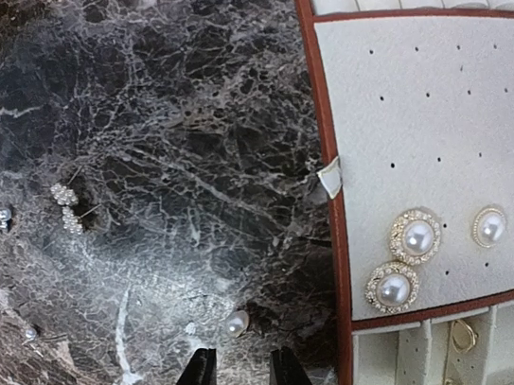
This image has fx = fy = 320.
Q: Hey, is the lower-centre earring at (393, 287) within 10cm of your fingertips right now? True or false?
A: True.
